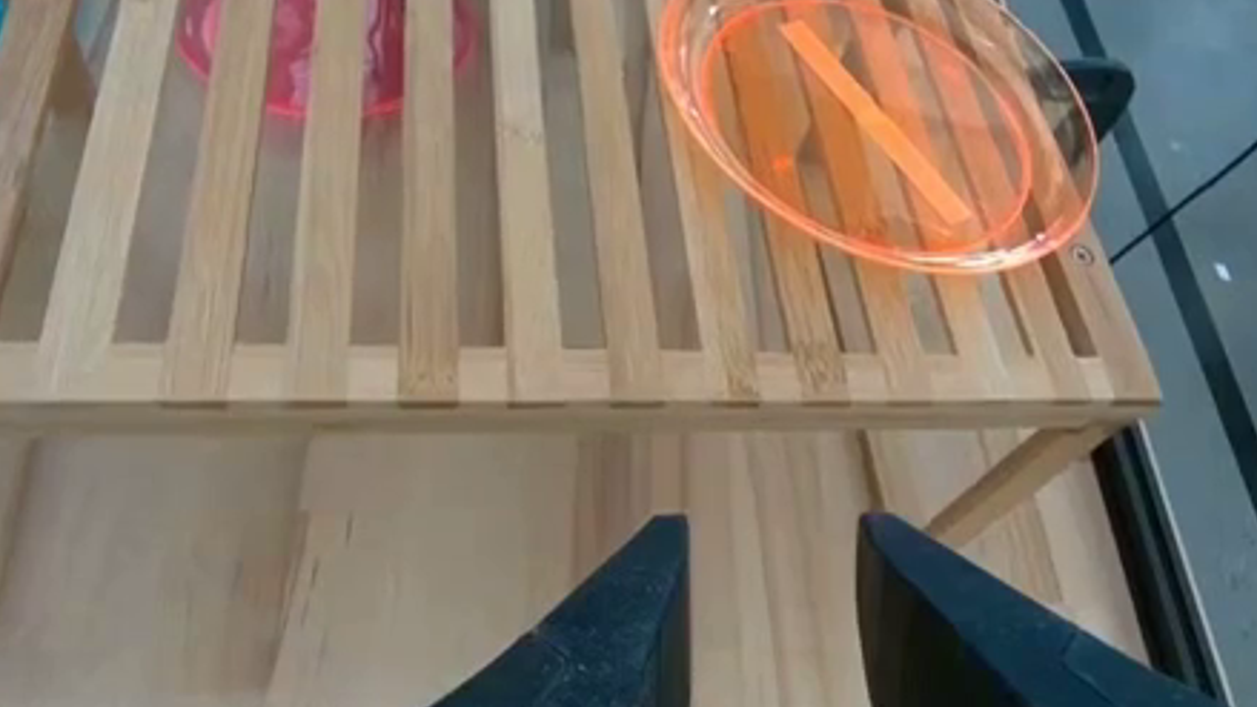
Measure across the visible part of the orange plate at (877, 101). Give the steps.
Real size ≈ 15.6 cm
Edges: (670, 0), (1088, 208)
Size in pixels = √((1088 − 670)² + (208 − 0)²) = 467 px
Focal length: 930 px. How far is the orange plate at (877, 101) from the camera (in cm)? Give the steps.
Depth = focal length × real size ÷ size in pixels = 930 × 15.6 ÷ 467 = 31.1 cm
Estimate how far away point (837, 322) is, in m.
0.284
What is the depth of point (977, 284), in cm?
30.1
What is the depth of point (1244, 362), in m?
1.765
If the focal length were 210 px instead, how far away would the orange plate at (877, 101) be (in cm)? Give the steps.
Depth = focal length × real size ÷ size in pixels = 210 × 15.6 ÷ 467 = 7.0 cm
